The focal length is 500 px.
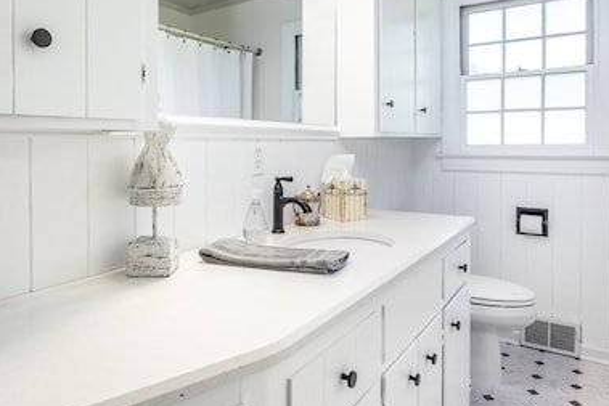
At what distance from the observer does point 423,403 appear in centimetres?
152

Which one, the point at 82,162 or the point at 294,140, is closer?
the point at 82,162

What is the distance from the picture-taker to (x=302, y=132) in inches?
81.2

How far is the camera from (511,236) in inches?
126

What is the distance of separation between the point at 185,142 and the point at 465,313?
132 centimetres

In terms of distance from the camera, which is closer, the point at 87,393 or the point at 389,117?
the point at 87,393

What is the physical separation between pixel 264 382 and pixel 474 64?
299 centimetres

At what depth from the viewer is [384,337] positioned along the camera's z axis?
123cm

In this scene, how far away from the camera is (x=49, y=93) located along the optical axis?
805mm

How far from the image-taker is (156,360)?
0.68 m

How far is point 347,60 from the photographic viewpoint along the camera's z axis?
7.51 feet

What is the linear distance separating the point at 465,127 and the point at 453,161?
223 mm

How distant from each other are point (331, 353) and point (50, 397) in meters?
0.53

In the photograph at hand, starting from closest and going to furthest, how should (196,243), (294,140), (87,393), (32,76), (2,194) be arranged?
(87,393) < (32,76) < (2,194) < (196,243) < (294,140)

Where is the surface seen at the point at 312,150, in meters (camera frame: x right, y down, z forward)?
(0.03, -0.23, 2.21)

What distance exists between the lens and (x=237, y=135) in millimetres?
1699

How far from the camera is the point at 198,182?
1518 mm

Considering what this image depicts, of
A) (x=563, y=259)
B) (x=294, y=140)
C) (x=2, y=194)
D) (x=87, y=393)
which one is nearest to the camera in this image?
(x=87, y=393)

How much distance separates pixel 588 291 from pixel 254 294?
2642mm

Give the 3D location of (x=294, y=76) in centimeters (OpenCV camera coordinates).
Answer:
(-4, -54, 217)

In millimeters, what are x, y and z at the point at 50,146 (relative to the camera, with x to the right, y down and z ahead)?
(-542, -120, 1054)

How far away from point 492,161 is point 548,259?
675 mm

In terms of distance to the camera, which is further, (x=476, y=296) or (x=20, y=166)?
(x=476, y=296)
